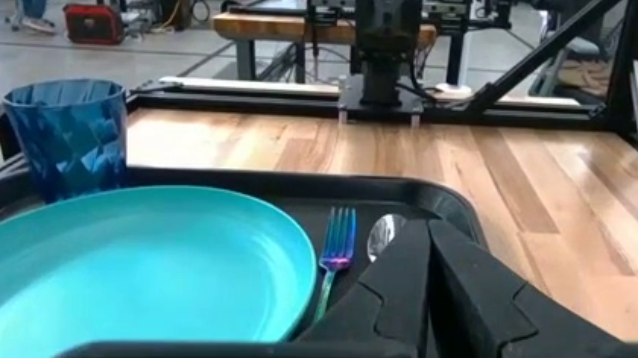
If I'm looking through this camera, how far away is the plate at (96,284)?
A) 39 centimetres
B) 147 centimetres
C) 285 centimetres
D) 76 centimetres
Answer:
A
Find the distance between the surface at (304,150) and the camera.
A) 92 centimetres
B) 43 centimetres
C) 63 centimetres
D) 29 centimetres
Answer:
C
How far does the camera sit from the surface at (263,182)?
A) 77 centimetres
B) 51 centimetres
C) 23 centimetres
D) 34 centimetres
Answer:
B
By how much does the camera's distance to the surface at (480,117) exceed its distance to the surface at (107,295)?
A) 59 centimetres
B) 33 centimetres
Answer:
B
